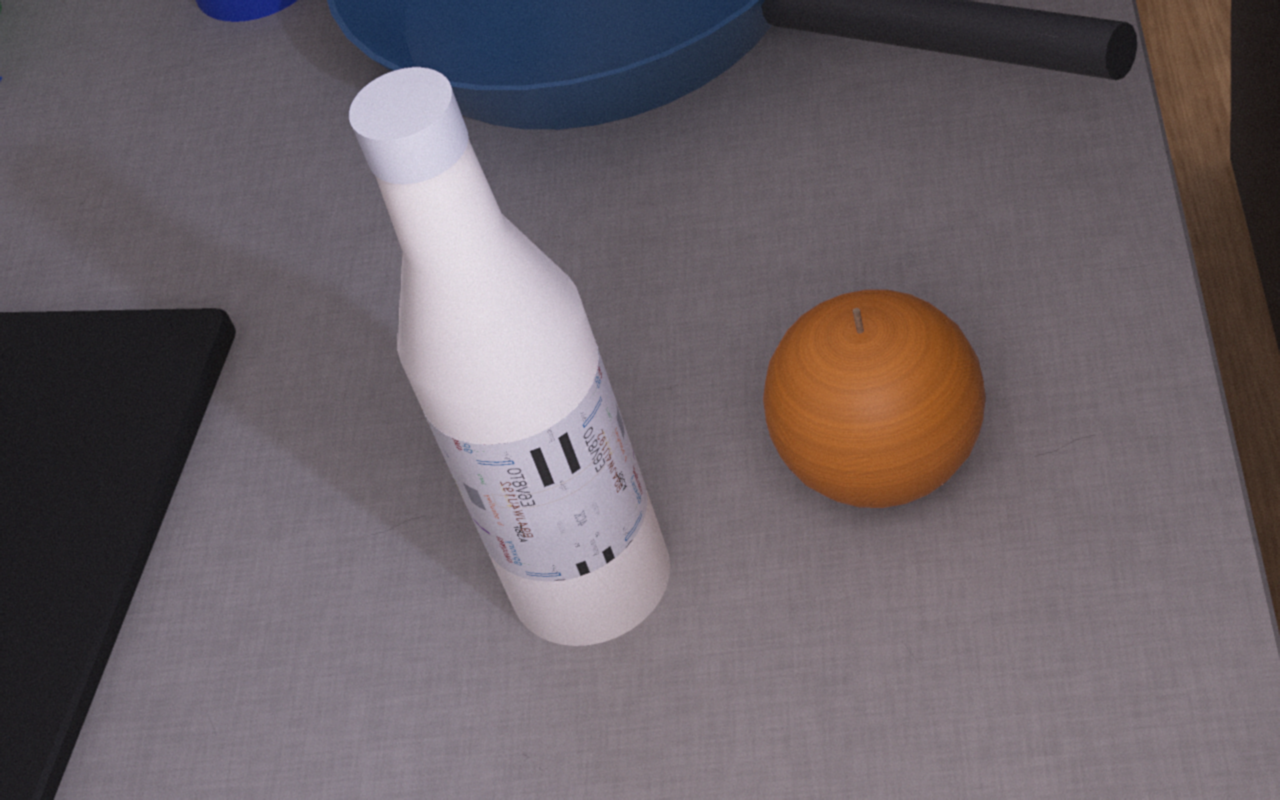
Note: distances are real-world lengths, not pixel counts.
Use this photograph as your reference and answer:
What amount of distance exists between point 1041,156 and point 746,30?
143mm

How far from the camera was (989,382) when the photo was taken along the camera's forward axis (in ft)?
2.49

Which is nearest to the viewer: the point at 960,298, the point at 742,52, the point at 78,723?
the point at 78,723

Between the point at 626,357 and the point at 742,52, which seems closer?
the point at 626,357

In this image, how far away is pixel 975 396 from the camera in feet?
2.29

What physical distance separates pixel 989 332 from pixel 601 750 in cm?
22.3

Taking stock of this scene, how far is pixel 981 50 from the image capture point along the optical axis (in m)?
0.80

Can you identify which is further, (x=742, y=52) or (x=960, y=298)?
(x=742, y=52)

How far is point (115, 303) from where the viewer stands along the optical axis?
893 mm

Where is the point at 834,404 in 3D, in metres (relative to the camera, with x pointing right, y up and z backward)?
(0.066, -0.002, -0.684)

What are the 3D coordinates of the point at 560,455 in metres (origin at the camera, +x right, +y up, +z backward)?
(-0.025, -0.018, -0.645)

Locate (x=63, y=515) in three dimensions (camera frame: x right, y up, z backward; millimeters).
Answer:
(-228, -46, -799)

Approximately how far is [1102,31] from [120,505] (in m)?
0.42

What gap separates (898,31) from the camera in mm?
823

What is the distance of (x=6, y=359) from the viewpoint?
2.843 ft

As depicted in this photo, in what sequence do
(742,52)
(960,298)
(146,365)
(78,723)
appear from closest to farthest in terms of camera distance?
(78,723)
(960,298)
(146,365)
(742,52)

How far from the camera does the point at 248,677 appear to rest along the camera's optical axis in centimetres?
74.3

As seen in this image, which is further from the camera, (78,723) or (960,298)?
(960,298)

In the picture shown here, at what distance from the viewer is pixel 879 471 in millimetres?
688

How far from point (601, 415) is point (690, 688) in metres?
0.11

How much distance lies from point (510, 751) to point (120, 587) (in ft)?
0.58

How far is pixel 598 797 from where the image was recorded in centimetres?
67.9

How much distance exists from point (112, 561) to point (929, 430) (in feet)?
1.05
